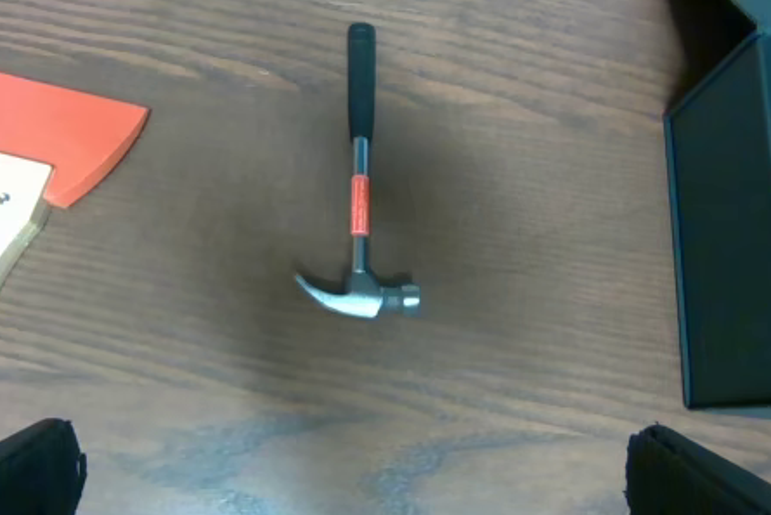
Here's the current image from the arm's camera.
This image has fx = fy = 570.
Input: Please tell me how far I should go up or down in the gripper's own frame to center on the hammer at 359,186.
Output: The up/down offset of the hammer at 359,186 from the tool axis, in the gripper's own frame, is 0.030 m down.
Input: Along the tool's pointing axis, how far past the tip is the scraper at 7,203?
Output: 0.203 m more.
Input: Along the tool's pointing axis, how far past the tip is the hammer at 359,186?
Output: 0.225 m more.
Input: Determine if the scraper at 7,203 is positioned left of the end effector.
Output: Yes
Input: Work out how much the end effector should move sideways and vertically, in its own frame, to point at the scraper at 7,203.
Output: The gripper should go 0.182 m left and 0.032 m down.
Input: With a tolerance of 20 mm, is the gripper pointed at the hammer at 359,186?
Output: No
